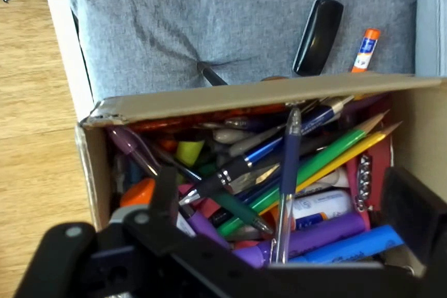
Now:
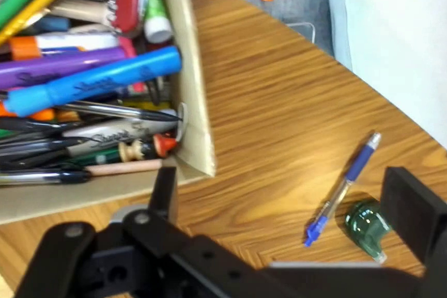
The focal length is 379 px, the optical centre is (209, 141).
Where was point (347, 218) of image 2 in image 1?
out of view
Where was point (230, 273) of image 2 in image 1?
on the gripper
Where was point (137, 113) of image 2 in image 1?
hidden
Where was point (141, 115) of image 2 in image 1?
hidden
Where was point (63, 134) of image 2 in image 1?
hidden
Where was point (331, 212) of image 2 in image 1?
out of view
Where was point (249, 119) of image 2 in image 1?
hidden
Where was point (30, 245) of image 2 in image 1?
out of view
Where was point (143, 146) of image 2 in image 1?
out of view
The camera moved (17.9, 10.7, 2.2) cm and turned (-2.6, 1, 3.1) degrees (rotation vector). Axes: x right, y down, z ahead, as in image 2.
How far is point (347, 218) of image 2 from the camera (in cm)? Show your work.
Same point in image 1: out of view, so can't triangulate
Depth ≈ 40.8 cm
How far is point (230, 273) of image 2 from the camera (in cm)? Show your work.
Same point in image 1: it moves with the camera, so can't triangulate
Depth ≈ 8.5 cm
